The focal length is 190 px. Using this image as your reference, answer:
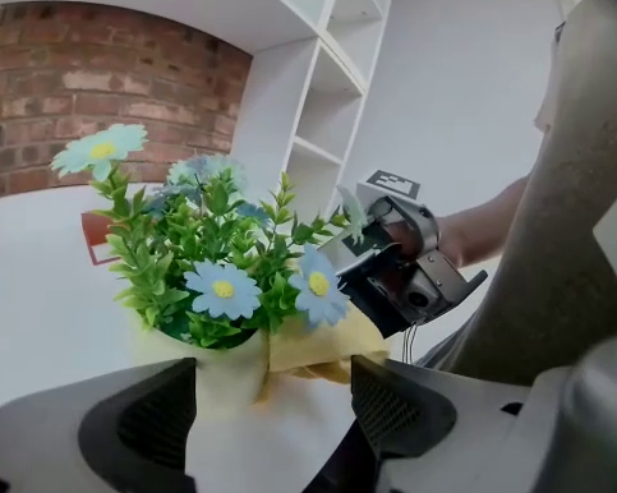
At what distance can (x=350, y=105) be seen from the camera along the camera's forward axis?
0.589 metres

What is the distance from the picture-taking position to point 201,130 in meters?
0.503

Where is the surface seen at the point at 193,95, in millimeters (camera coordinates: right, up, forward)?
(-314, 456, 430)

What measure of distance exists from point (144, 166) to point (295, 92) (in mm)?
444

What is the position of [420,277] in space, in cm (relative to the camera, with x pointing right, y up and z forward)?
(9.3, -2.4, 15.1)

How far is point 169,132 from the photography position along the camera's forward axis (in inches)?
16.80

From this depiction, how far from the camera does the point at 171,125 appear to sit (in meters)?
0.425

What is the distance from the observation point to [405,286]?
0.537ft

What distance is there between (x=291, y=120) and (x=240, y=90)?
0.330m

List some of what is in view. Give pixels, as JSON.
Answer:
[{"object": "pale flower pot", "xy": [228, 376]}, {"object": "brick wall", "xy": [84, 93]}, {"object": "cloth", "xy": [319, 351]}]

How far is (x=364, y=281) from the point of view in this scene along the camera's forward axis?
0.625ft

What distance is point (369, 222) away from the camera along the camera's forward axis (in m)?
0.172

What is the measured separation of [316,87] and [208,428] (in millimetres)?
856

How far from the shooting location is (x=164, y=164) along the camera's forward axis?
0.454 m

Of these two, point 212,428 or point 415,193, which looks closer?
point 212,428

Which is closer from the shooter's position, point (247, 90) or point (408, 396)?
point (408, 396)

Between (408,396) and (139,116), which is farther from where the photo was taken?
(139,116)

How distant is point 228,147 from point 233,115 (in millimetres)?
111
